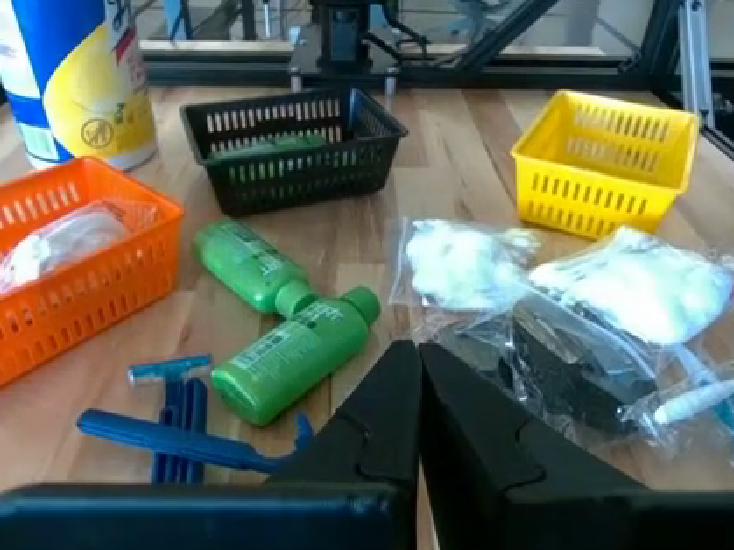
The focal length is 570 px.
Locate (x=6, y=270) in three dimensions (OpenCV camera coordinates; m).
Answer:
(-0.182, -0.002, 0.283)

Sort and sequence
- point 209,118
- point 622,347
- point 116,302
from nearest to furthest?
1. point 622,347
2. point 116,302
3. point 209,118

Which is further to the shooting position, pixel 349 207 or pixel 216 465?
pixel 349 207

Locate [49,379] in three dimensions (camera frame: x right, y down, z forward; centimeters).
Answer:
(-16.7, 5.5, 29.7)

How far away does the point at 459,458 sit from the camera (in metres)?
0.074

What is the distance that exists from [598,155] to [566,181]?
0.465 feet

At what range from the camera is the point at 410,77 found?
2.194 ft

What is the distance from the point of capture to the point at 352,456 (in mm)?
64

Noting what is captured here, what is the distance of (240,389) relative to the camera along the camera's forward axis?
0.871 ft

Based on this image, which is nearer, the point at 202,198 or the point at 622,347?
the point at 622,347

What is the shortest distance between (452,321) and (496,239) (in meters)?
0.075

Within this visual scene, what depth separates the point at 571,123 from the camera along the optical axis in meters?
0.504

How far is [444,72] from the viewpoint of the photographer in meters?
0.667

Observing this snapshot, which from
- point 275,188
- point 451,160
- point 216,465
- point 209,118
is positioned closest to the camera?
point 216,465

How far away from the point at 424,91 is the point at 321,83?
12.2 centimetres

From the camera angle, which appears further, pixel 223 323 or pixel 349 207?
pixel 349 207

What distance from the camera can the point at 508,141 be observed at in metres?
0.559

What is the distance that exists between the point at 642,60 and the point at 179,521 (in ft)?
2.499

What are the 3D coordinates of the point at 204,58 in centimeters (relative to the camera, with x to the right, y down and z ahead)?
(-20.0, -26.6, 69.6)

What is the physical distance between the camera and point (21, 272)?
0.275m

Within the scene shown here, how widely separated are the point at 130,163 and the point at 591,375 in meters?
0.404

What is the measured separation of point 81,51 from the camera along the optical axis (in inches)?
16.52

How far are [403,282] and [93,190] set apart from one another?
21.7 centimetres
